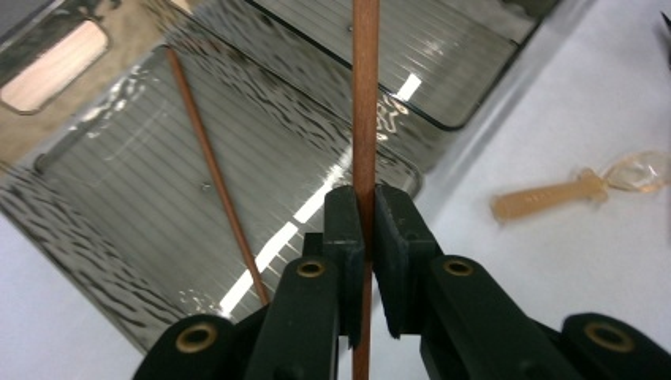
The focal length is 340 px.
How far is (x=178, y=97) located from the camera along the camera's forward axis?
0.285m

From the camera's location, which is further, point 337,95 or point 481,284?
point 337,95

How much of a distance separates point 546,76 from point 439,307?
292mm

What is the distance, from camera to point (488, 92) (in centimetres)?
24.1

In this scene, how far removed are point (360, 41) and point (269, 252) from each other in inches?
7.41

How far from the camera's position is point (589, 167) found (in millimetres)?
258

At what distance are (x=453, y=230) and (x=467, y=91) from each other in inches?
4.58

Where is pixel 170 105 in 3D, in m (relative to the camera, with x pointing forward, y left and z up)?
(0.284, 0.137, 0.071)

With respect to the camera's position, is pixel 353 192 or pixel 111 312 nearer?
pixel 353 192

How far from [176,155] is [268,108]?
83 mm

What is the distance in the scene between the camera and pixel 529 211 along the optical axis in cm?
24.6

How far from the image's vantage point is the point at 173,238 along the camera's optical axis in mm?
250

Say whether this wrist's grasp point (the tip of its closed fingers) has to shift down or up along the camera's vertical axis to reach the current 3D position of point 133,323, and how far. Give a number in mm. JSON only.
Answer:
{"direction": "down", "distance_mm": 60}

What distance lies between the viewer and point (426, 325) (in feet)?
0.244

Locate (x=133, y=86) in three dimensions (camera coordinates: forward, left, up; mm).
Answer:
(292, 173, 89)

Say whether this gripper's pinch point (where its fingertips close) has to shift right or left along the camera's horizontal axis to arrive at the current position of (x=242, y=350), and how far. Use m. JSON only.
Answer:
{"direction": "left", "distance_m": 0.026}

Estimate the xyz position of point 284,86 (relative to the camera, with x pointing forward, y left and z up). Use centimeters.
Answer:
(20.6, 3.1, 6.3)

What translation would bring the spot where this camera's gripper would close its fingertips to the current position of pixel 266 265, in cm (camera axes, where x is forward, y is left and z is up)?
(12.7, 5.8, -4.5)

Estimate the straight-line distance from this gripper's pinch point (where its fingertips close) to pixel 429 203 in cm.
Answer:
15.2

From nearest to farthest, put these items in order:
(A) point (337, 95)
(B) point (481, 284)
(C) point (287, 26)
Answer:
(B) point (481, 284)
(C) point (287, 26)
(A) point (337, 95)

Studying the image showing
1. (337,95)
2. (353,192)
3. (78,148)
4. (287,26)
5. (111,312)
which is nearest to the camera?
(353,192)

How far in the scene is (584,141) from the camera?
264 mm

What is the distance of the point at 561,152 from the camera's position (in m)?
0.262

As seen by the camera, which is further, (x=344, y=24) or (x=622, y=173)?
(x=344, y=24)

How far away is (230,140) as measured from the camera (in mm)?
272

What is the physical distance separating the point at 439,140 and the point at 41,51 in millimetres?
273

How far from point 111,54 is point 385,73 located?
0.223 metres
